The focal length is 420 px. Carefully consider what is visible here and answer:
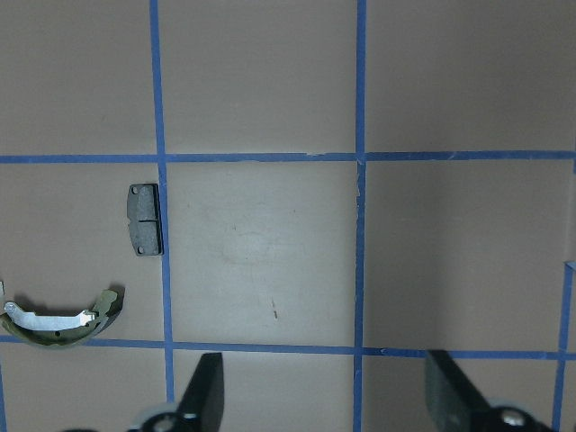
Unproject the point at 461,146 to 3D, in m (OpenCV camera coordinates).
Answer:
(0.195, -0.081, 0.476)

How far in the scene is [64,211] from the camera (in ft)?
1.721

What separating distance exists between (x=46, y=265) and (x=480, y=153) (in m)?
0.550

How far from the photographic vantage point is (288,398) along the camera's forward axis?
530mm

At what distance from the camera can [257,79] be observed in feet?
1.592

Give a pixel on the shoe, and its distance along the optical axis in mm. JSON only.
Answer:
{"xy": [60, 319], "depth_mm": 520}

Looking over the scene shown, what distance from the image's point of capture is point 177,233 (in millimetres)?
516

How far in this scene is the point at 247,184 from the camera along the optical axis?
0.501m

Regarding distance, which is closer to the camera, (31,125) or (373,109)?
(373,109)

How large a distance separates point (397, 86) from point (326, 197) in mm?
149

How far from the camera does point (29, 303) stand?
544 mm

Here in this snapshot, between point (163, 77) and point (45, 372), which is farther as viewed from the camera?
point (45, 372)

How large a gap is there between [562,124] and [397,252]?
0.231 m

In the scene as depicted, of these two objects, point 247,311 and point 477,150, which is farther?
point 247,311

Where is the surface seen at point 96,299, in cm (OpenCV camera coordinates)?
(-24.8, 10.5, 53.5)

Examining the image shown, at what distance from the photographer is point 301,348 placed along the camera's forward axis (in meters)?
0.520

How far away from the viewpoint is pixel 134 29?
49.0 centimetres

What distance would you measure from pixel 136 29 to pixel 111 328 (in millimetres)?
371
